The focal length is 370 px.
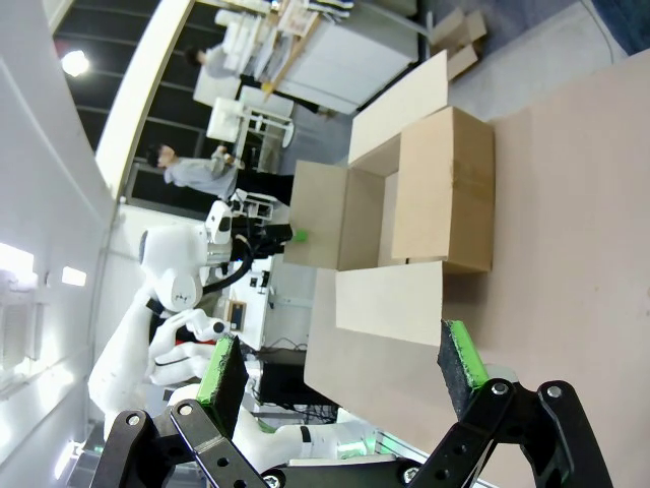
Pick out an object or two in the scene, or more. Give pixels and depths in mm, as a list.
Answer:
- box (406, 202): 605 mm

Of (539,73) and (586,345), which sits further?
(539,73)

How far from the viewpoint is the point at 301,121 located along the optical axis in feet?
15.475

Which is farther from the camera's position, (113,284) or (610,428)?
(113,284)

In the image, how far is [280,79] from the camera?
103.94 inches

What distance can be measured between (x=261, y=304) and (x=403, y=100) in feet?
4.954

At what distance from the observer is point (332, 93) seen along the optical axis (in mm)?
2930

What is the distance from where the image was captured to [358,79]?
2.674 meters

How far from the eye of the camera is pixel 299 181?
0.822 meters

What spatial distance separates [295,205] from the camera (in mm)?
815

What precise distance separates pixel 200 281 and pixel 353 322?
1.026 ft

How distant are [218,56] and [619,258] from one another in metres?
3.484

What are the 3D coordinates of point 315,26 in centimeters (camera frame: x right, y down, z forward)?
(-6.1, -139.4, 201.8)

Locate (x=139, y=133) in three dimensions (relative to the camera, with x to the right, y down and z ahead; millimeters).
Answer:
(-2700, -1708, 4749)

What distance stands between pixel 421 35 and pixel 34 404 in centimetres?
414.1

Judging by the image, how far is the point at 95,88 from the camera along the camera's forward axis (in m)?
4.160

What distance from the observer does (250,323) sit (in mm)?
2085

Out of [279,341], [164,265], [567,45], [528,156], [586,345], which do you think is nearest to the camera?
[586,345]
